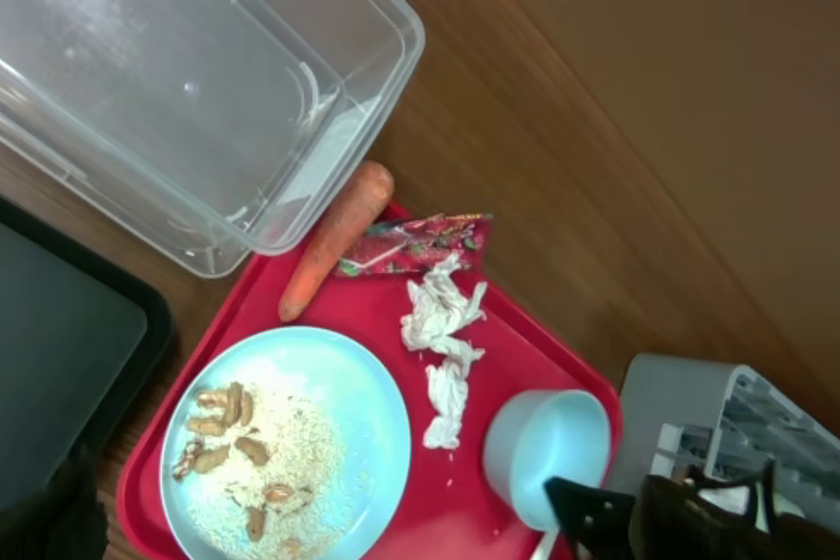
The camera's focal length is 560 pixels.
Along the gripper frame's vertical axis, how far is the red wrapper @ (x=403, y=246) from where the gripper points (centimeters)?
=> The up/down move of the end effector in its own frame that lines it up with the red wrapper @ (x=403, y=246) is 7.6 cm down.
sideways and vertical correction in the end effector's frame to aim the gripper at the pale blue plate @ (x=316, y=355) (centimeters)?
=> Move 3.8 cm to the left and 13.7 cm down.
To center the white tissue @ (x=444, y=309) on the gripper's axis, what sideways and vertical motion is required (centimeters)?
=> The in-plane displacement from the gripper axis to the white tissue @ (x=444, y=309) amounts to 6.2 cm to the right and 12.6 cm down.
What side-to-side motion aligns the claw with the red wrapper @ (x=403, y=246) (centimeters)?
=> 2.8 cm to the right.
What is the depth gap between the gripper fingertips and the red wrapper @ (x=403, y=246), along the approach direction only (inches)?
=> Close to 13.5 in.
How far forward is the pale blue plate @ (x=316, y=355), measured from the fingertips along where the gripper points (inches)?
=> About 11.0 in.
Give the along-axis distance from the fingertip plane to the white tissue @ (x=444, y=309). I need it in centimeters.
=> Looks like 33.2 cm.
